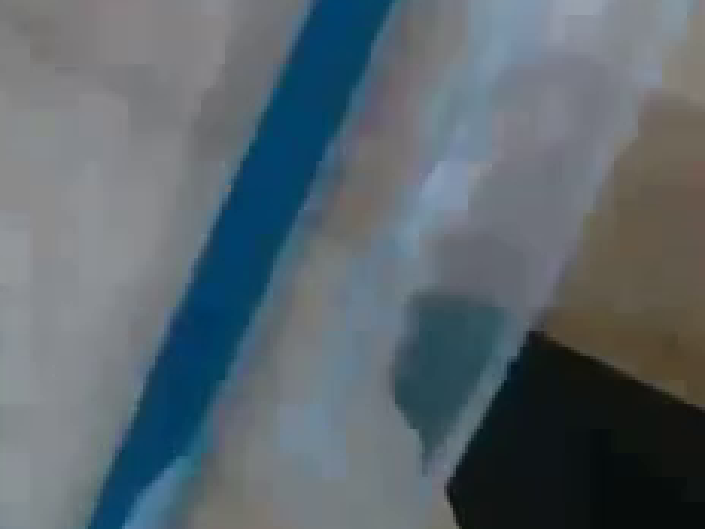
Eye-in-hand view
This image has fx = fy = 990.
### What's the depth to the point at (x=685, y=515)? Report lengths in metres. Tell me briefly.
The point at (x=685, y=515) lies at roughly 0.073 m from the camera.

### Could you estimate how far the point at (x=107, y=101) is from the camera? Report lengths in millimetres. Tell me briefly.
The camera is separated from the point at (x=107, y=101) by 126 mm.

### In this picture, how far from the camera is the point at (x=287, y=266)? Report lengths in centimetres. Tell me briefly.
The point at (x=287, y=266) has a depth from the camera of 12.0 cm.

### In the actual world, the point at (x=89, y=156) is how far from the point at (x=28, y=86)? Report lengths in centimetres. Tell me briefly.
As the crow flies, the point at (x=89, y=156) to the point at (x=28, y=86) is 1.4 cm.

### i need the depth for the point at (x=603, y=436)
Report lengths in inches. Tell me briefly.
In camera coordinates, the point at (x=603, y=436) has a depth of 3.2 in.

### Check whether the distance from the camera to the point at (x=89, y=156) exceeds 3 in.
yes

